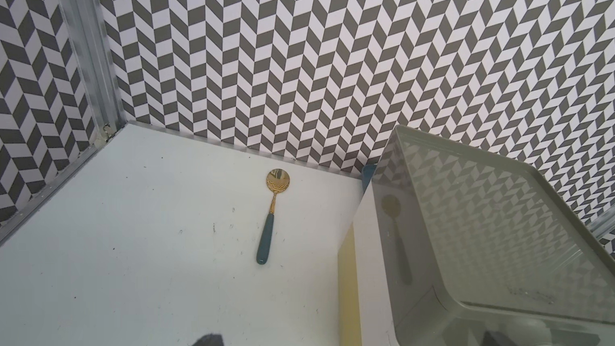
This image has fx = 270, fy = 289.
Is the gripper going to be short of the gold spoon at pixel (x=277, y=180) even after moving 200 mm in the direction it points? (yes/no)
Yes
how much do we shift the wrist sideways to center the fingers on the gold spoon at pixel (x=277, y=180)
Use mm. Tell me briefly.
Maybe 112 mm left.
